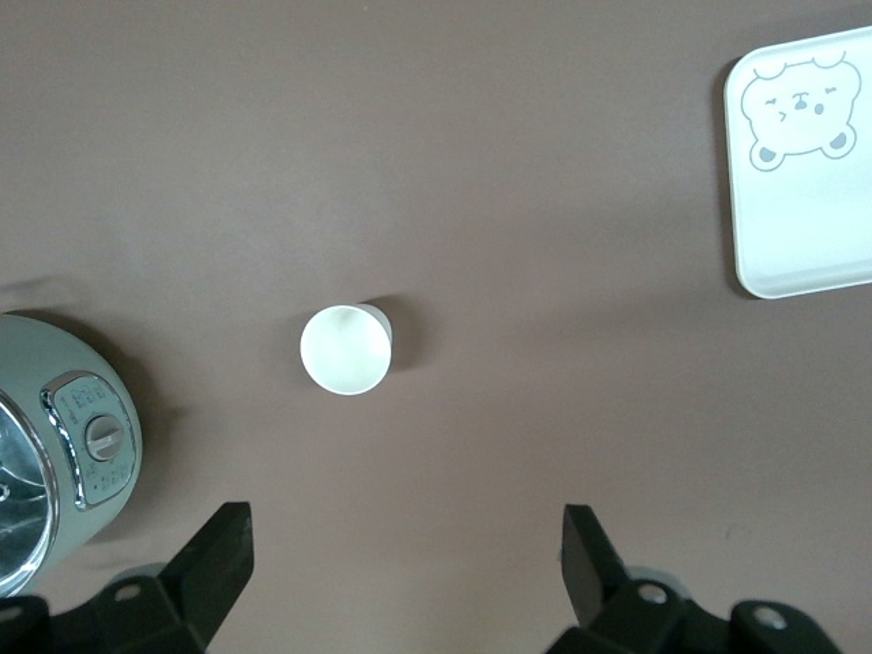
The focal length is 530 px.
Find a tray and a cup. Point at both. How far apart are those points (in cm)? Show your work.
Tray: pixel (797, 98), depth ≈ 46.6 cm
Cup: pixel (346, 339), depth ≈ 44.4 cm
Offset across the image ≈ 45.1 cm
Depth offset = 46.6 − 44.4 = 2.2 cm
Distance = √(offset across the image² + depth offset²) = √(45.1² + 2.2²) = 45.2 cm
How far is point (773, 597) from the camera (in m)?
0.565
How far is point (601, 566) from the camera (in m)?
0.116
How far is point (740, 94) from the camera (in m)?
0.466
